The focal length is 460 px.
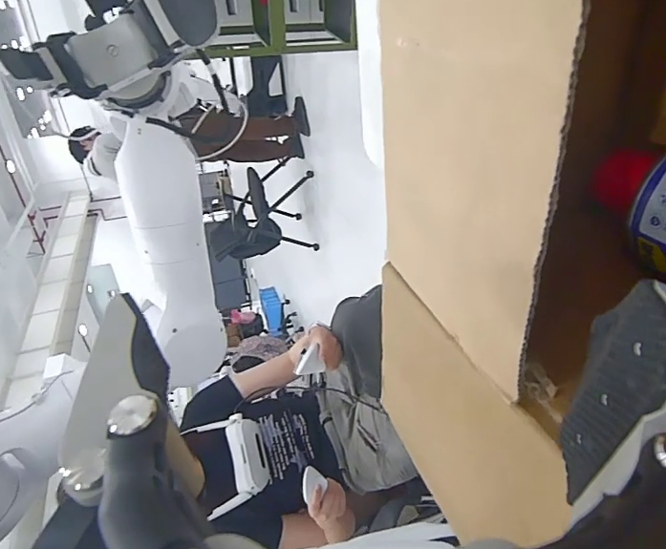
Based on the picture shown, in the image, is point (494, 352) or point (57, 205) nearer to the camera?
point (494, 352)

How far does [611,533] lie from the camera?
5.8 cm

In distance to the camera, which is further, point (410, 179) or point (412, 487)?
point (412, 487)

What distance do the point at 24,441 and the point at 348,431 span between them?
647mm

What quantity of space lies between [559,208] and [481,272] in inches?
4.68

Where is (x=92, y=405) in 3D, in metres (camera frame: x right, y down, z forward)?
(-0.048, 0.026, 0.094)

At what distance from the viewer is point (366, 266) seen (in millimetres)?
2521

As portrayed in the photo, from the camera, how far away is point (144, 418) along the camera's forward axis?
0.088 metres

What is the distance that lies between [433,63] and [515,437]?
0.138 m

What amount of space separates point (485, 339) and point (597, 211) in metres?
0.133

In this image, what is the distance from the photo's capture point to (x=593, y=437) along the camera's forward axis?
0.265 ft

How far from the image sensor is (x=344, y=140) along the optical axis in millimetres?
2474

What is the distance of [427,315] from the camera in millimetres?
216

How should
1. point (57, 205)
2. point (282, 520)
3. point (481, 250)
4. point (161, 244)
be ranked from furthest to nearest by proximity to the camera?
point (57, 205) → point (282, 520) → point (161, 244) → point (481, 250)

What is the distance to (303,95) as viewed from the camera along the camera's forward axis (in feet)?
9.687

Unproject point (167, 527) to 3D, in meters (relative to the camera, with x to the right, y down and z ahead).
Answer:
(-0.025, 0.037, 0.068)

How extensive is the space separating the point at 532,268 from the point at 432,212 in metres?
0.061

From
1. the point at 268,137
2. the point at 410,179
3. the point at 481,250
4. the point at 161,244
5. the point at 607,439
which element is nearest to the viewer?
the point at 607,439

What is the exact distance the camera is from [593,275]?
200 millimetres

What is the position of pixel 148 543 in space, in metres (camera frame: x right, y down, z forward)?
(-0.026, 0.038, 0.065)

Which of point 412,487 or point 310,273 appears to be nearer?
point 412,487

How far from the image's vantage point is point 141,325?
113mm

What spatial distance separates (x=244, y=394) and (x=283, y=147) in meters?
2.259
